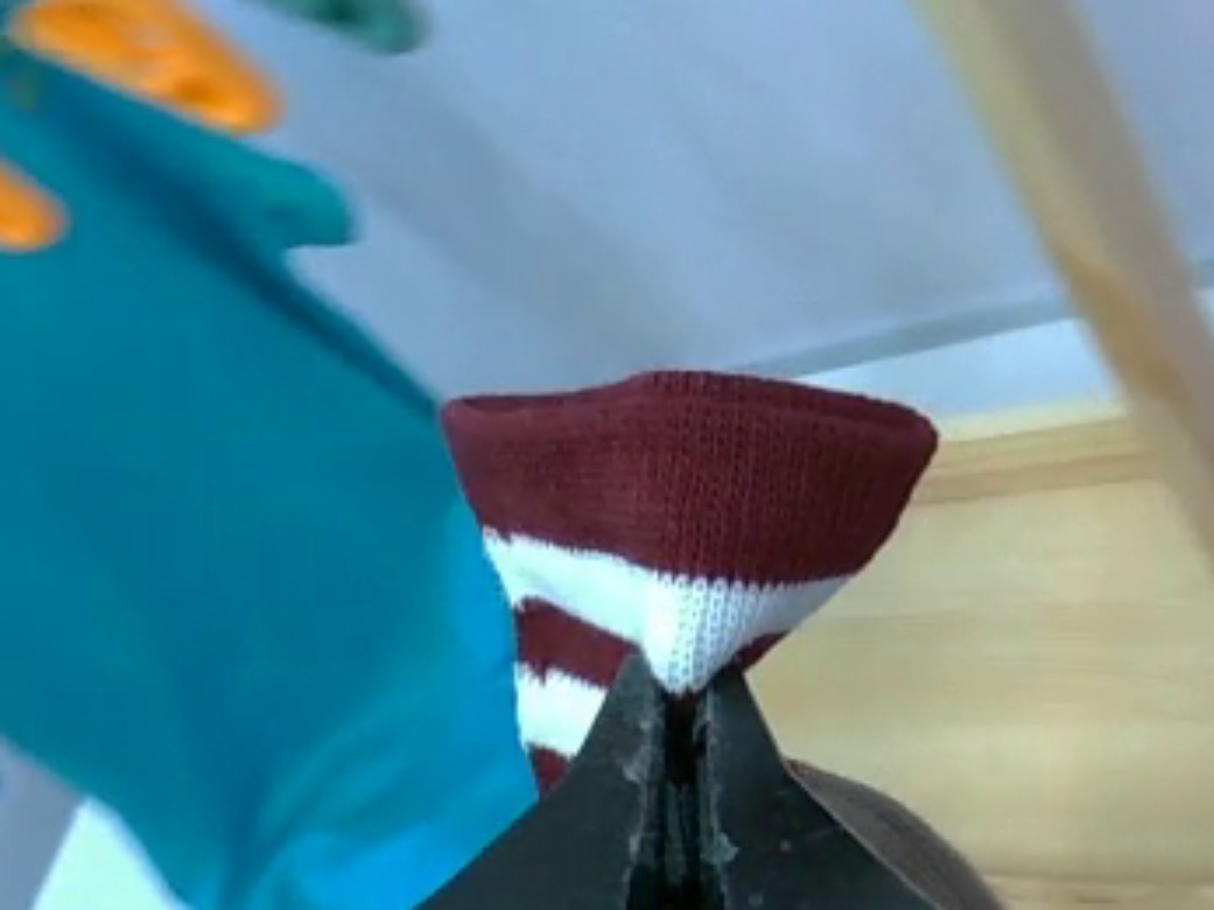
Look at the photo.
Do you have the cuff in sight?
Yes.
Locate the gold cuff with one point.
Not visible.
